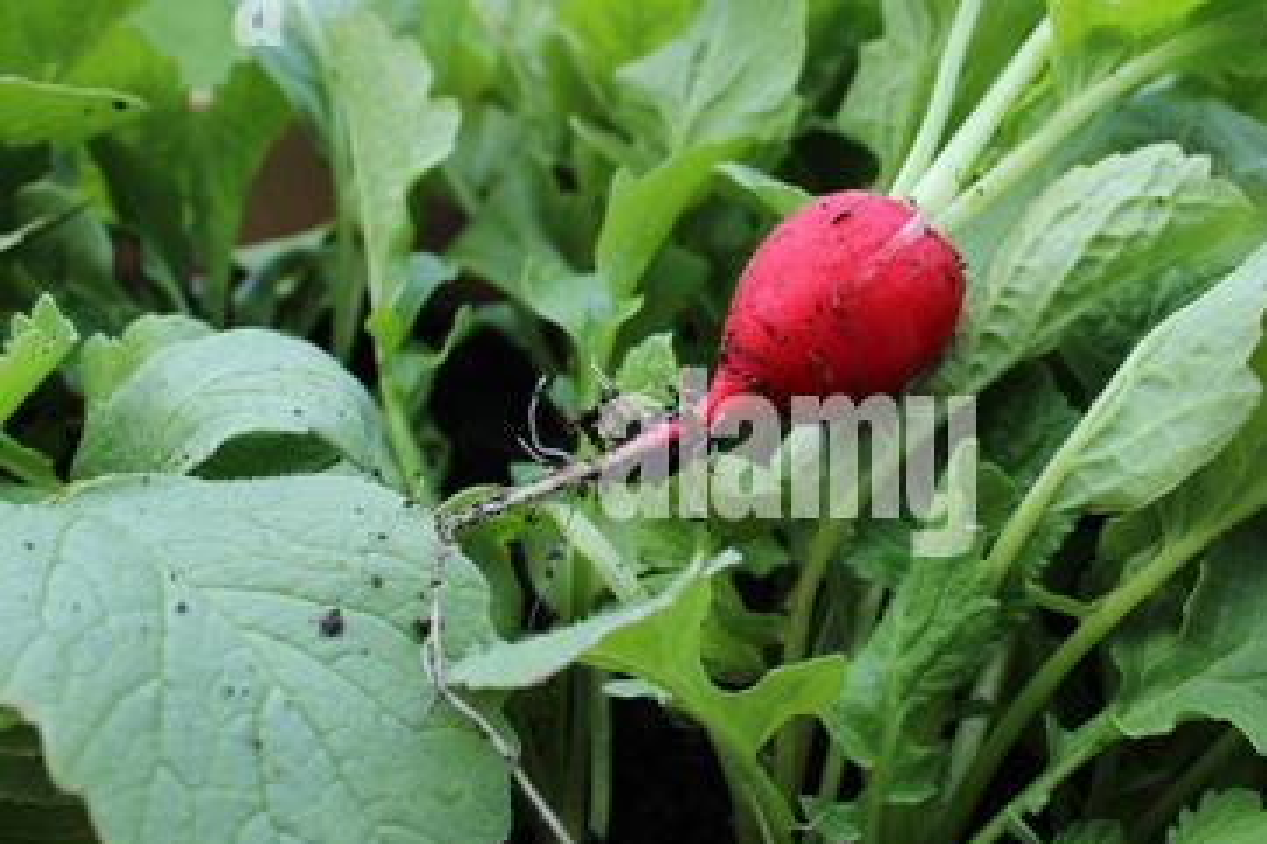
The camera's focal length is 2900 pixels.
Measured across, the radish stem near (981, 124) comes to 0.4 cm.
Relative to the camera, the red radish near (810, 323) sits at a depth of 32.7 cm.
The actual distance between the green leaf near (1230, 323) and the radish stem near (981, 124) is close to 5.7 cm.
